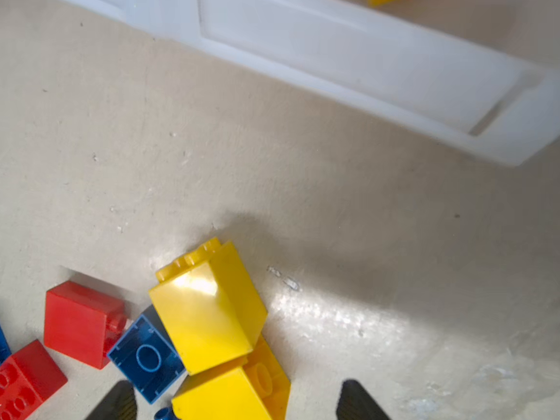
<question>Suppose the photo fades out column by column, beginning on the left. Is the red lego at (85, 316) gone before the middle of the picture?</question>
<answer>Yes</answer>
<question>Looking from the camera, where would a wedge on the red lego at (85, 316) stop it from drifting sideways into the small yellow lego at (231, 401), left or right?</question>
<answer>Right</answer>
<question>Does a band rising from the image's bottom edge touch the small yellow lego at (231, 401) before it touches the red lego at (85, 316)?</question>
<answer>Yes</answer>
